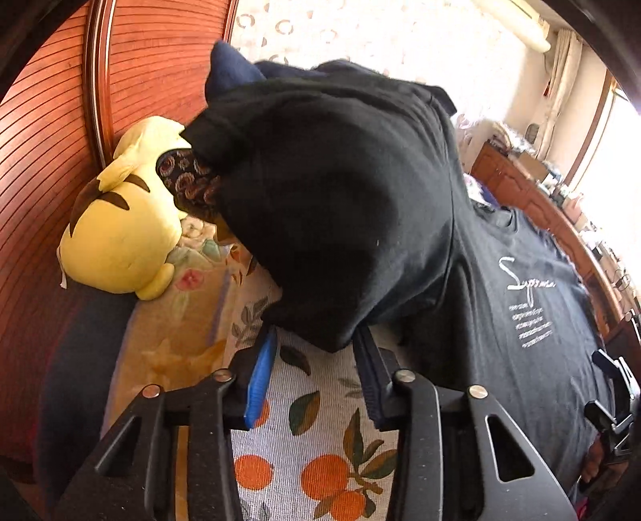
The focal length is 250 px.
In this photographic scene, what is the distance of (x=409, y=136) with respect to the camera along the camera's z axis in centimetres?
11.4

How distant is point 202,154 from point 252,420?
12.4 cm

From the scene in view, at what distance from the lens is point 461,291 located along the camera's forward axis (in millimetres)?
120

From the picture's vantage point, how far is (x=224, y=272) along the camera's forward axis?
1.376ft

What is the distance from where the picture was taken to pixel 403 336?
0.15 m

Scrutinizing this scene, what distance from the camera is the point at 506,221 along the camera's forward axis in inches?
12.75

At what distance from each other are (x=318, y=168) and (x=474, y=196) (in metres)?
1.35

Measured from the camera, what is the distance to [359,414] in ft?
0.38

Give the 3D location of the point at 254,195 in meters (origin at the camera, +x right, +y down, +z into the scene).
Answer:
(-0.027, -0.034, 0.108)

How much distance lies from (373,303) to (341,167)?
2.34 inches

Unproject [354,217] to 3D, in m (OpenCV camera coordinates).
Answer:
(0.016, -0.021, 0.098)

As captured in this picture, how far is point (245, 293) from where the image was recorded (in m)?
0.15

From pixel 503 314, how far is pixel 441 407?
0.17 m

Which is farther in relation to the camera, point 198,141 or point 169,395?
point 198,141

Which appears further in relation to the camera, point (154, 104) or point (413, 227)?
point (154, 104)

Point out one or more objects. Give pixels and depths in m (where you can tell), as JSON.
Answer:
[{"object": "yellow plush toy", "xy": [119, 232], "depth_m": 0.273}, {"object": "bedcover", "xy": [320, 460], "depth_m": 0.094}, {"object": "slatted wooden wardrobe", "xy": [40, 140]}]

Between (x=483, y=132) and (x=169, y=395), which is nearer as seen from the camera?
(x=169, y=395)

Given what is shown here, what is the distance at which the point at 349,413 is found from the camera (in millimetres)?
114
